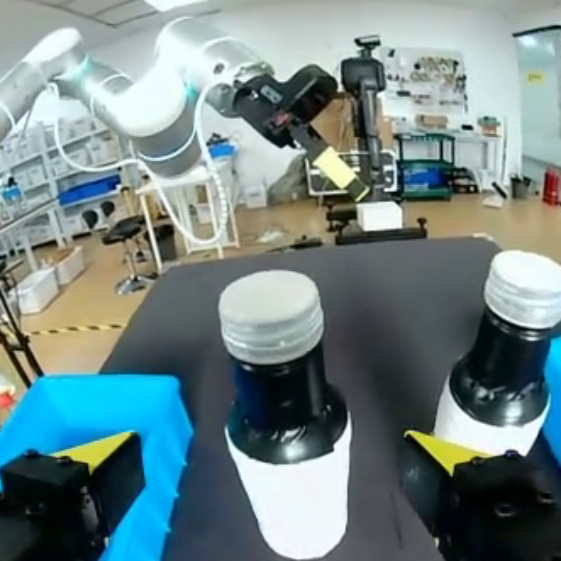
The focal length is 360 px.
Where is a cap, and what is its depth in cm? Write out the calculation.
Position in the image: (270, 311)
Opposite edges: (219, 317), (322, 317)
Size in pixels = 322 - 219 = 103 px
Actual size ≈ 3.7 cm
Depth = focal length * actual size / size in pixels = 360 * 3.7 / 103 = 12.9 cm
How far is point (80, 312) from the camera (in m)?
2.278
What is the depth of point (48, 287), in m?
2.483
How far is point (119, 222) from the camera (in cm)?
264.2
